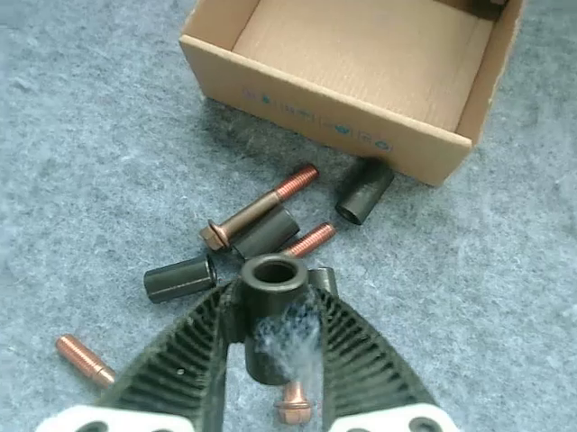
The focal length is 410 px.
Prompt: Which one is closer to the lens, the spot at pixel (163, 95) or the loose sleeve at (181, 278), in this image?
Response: The loose sleeve at (181, 278) is the nearer one.

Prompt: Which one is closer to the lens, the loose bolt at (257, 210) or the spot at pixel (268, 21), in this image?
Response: The loose bolt at (257, 210) is the nearer one.

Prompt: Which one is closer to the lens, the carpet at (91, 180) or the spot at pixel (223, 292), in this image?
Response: The spot at pixel (223, 292) is the nearer one.

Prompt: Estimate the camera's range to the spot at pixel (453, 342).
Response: Maybe 21.1 cm.

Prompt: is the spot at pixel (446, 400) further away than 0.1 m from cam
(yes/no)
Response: Yes

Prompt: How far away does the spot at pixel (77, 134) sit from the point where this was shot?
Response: The spot at pixel (77, 134) sits about 24.8 cm away.

